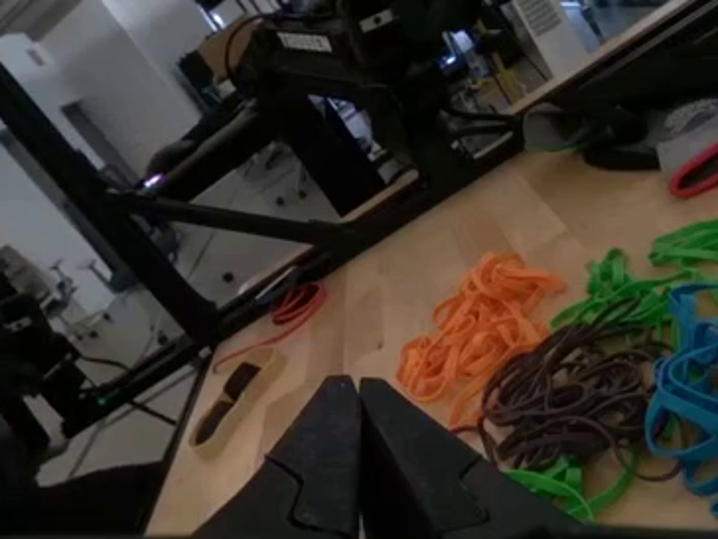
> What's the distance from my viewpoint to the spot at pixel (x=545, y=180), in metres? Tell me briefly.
0.627 metres, roughly.
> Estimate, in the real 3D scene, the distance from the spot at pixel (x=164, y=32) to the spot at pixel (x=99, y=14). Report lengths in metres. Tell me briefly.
Roughly 0.442 metres.
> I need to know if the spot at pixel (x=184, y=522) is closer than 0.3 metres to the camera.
No
